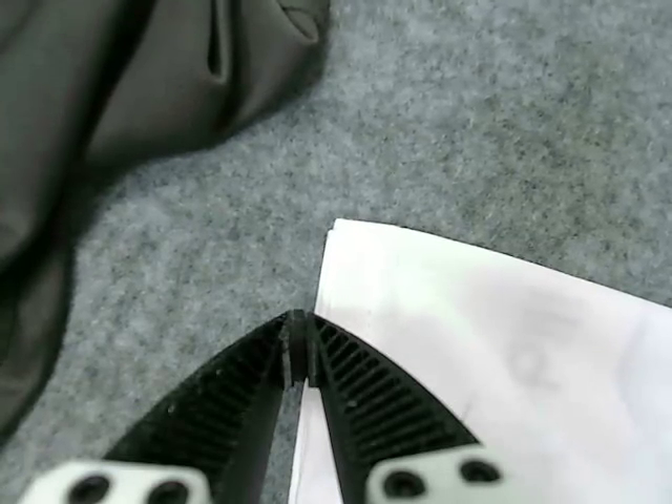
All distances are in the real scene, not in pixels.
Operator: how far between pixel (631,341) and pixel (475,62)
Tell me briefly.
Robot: Pixel (631,341) and pixel (475,62) sit about 9.6 centimeters from each other.
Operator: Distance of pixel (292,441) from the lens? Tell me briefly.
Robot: From the lens, pixel (292,441) is about 13.8 centimeters away.
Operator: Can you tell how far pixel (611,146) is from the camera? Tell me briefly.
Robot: Pixel (611,146) appears at a camera distance of 15.0 centimeters.
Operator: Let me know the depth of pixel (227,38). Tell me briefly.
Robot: Along the camera's viewing axis, pixel (227,38) is 13.0 centimeters out.
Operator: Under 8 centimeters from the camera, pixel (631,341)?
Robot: Nope.
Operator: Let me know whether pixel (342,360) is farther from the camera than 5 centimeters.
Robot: Yep.
